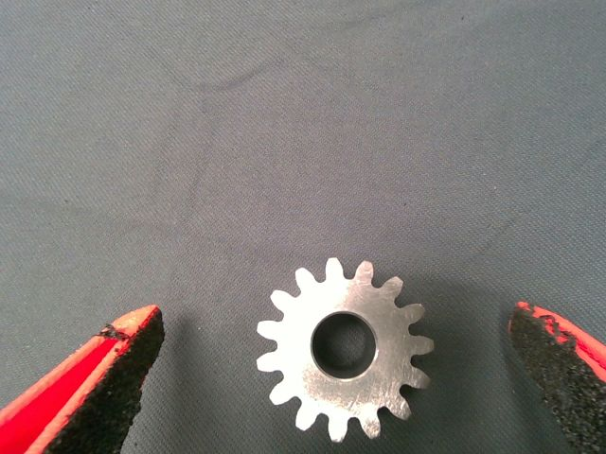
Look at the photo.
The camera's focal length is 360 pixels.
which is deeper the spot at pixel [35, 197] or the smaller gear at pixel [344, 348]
spot at pixel [35, 197]
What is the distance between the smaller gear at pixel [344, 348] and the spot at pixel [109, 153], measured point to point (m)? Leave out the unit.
0.101
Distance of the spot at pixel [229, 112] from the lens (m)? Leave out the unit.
0.126
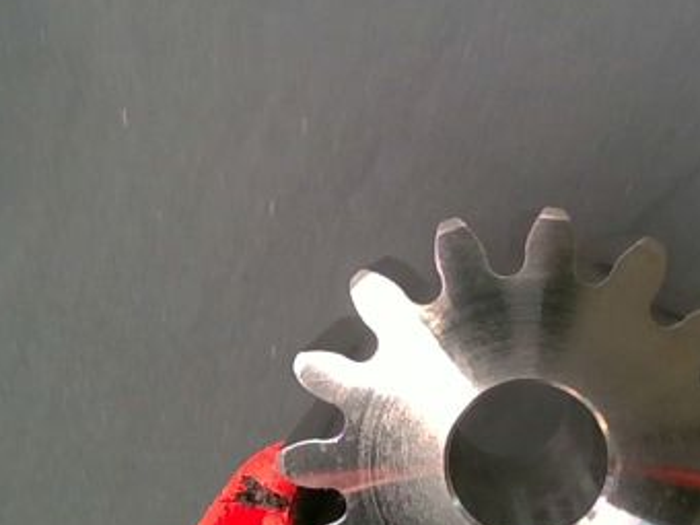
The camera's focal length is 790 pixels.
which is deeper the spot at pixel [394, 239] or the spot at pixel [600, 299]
spot at pixel [394, 239]
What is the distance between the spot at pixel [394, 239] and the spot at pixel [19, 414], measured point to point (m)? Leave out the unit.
0.081
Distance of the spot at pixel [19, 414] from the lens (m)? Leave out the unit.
0.163
